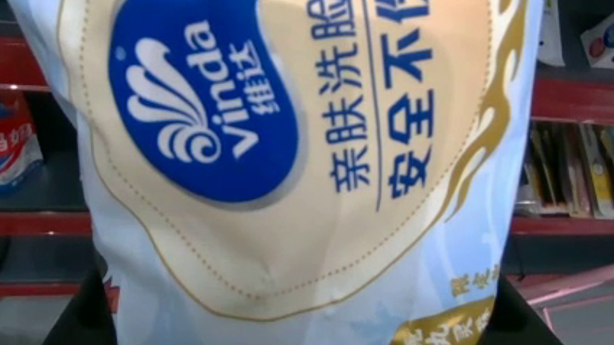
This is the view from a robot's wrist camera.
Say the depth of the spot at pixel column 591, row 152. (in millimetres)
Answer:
953
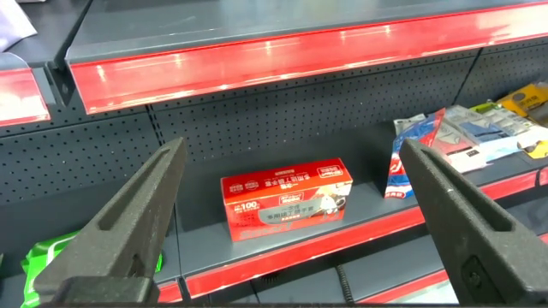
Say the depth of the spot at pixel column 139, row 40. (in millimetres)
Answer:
241
